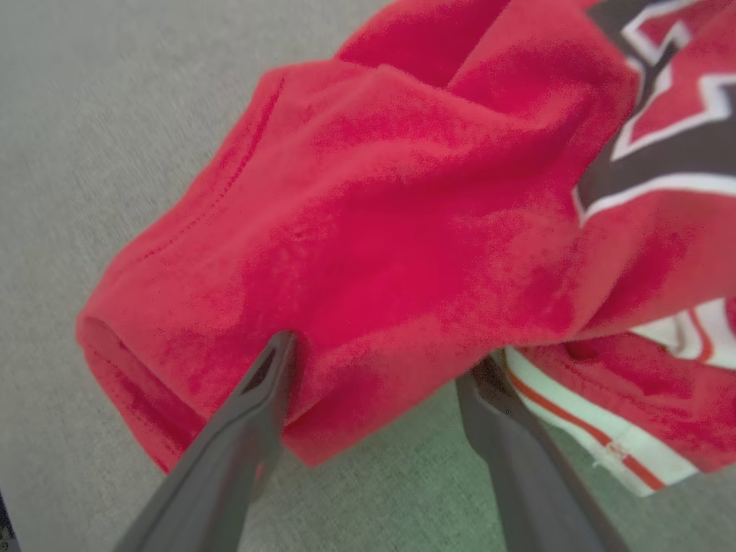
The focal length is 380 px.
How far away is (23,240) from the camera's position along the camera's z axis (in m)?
0.179

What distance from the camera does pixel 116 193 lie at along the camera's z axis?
0.178 m

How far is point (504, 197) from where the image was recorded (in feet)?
0.332

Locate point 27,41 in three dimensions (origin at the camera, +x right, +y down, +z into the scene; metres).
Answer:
(-0.216, -0.148, 0.226)

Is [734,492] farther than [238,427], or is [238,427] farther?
[734,492]

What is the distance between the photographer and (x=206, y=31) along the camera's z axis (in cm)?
21.4

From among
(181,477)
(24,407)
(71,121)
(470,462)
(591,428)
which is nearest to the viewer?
(181,477)

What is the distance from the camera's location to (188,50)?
0.208 metres

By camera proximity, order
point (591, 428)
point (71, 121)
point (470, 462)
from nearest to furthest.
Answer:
1. point (591, 428)
2. point (470, 462)
3. point (71, 121)

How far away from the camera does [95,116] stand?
19.6 centimetres

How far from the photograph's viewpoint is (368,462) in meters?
0.129

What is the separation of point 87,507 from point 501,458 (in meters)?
0.156

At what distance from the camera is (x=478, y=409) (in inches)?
3.20

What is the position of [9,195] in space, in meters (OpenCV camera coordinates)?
(-0.186, -0.042, 0.189)

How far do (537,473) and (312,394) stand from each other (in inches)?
2.18

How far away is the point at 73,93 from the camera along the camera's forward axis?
204 millimetres

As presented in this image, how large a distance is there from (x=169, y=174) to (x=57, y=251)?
0.064m

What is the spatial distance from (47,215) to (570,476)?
23.3cm

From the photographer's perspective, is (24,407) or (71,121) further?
(71,121)

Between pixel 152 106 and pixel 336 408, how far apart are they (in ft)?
0.610

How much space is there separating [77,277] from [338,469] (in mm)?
142

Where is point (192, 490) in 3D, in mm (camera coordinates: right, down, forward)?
(-29, 36, 62)

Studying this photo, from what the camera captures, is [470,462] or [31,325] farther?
[31,325]
